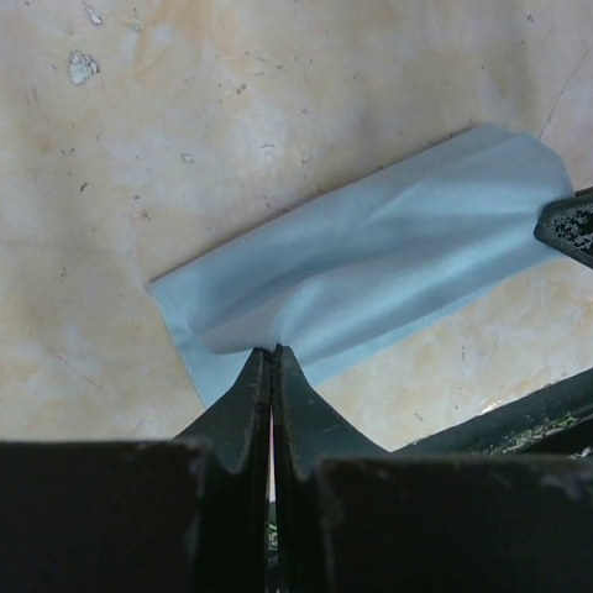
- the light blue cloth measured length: 5.4 in
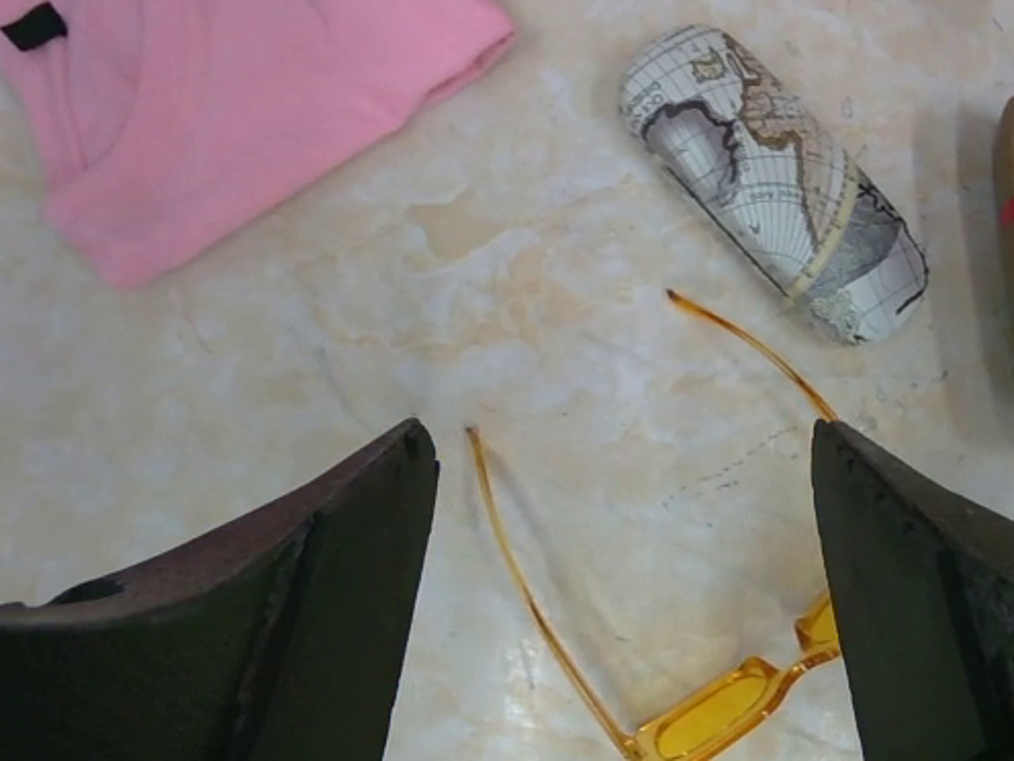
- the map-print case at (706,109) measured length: 6.1 in
